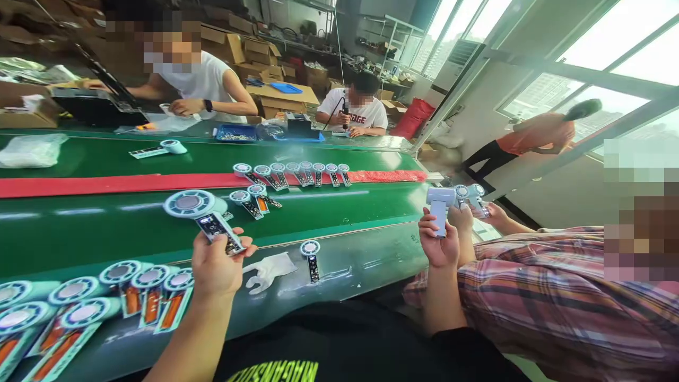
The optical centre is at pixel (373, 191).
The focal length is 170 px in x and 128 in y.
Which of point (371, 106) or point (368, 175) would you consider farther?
point (371, 106)

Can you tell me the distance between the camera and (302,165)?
0.793m

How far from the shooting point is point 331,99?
113.6cm

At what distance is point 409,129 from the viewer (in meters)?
2.858

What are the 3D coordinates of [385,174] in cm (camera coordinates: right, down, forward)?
(7.3, -13.0, 98.8)

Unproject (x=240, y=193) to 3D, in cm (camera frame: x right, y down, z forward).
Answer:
(-51.5, 1.4, 64.7)

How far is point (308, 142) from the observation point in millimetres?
1052

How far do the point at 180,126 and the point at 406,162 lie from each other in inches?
51.73

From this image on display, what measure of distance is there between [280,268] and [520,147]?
2599mm

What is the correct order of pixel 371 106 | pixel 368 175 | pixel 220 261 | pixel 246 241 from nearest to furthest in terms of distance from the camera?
pixel 220 261, pixel 246 241, pixel 368 175, pixel 371 106

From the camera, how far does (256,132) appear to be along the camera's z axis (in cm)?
94.7

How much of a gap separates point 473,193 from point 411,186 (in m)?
0.430

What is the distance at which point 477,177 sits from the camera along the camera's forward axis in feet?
8.240

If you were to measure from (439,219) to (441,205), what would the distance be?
0.047 m

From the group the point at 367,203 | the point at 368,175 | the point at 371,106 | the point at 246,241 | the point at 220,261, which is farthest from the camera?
the point at 371,106

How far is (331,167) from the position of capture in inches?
32.49

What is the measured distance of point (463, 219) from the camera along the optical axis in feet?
1.581

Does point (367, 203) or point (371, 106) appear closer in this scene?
point (367, 203)

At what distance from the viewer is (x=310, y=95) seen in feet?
7.704

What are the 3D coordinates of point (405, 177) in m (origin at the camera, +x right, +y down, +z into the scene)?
(0.198, -0.109, 1.021)

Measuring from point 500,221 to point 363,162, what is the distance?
1.528 meters

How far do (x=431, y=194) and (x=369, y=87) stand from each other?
100.7 cm
